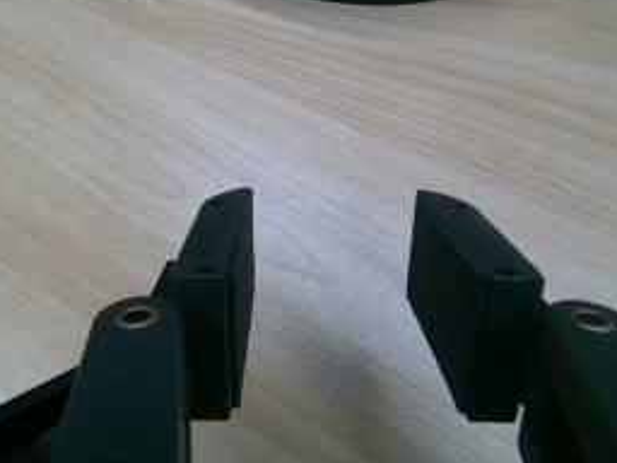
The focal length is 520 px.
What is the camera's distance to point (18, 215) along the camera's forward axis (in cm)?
14.8

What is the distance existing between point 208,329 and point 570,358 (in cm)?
4.7

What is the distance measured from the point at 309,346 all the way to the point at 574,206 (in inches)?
3.41

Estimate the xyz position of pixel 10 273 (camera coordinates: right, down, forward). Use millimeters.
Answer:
(-81, 11, 139)

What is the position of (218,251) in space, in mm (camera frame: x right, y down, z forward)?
(-14, 3, 79)

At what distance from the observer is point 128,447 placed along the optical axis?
5.0 centimetres

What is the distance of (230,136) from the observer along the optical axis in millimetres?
163

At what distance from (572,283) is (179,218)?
108 mm

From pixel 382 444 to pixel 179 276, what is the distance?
73 millimetres

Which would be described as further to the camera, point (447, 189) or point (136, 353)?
point (447, 189)

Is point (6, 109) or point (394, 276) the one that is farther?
point (6, 109)

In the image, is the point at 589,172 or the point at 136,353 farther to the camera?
the point at 589,172

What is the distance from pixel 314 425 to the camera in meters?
0.12

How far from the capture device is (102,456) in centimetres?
4.9

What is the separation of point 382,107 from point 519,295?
10.7cm

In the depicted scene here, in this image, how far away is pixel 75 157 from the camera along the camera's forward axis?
0.16m

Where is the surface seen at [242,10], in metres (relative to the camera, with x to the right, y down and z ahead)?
(-0.025, -0.082, 0.192)

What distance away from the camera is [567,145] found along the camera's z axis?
16.3 centimetres

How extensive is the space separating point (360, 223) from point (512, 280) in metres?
0.08

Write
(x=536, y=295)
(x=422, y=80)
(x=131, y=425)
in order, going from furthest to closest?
(x=422, y=80) > (x=536, y=295) > (x=131, y=425)

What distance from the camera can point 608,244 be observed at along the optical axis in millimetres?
147

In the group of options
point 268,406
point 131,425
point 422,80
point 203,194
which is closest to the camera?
point 131,425

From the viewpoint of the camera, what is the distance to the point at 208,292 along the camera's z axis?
0.240 ft
